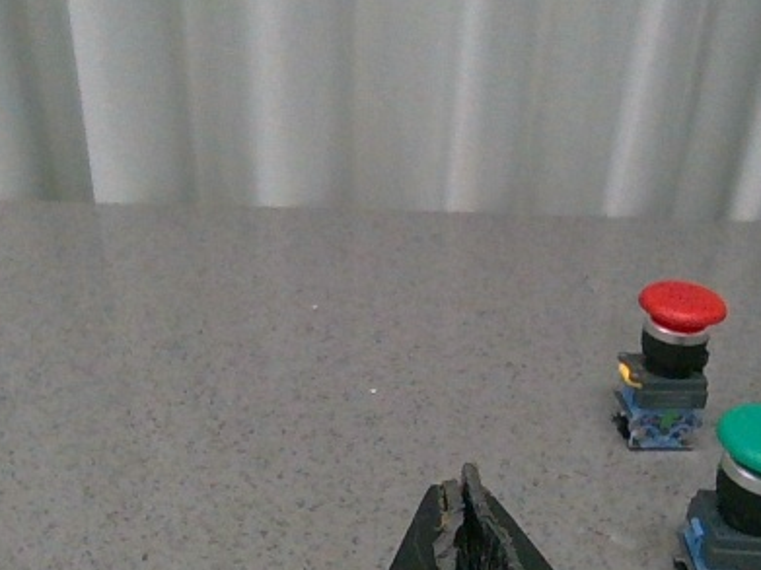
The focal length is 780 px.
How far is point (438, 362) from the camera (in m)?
0.44
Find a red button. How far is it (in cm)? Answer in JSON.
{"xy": [682, 306], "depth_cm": 33.6}
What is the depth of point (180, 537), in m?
0.31
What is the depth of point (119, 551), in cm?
30.0
